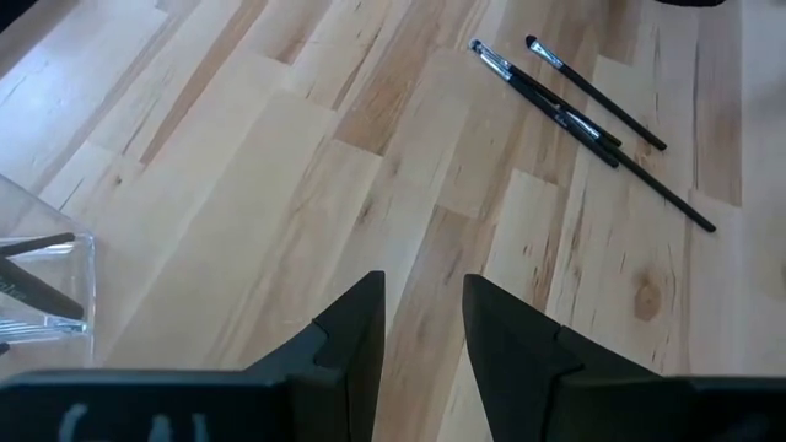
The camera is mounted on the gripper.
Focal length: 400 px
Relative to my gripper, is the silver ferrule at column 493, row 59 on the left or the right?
Right.

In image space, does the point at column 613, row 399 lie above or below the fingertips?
Below.

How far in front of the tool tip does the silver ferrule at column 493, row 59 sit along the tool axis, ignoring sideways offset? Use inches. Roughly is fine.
10 inches.

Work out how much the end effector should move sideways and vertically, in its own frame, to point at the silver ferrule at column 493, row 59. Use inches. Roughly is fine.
Right 3 inches / up 3 inches.

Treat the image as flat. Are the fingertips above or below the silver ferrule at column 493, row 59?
Below.

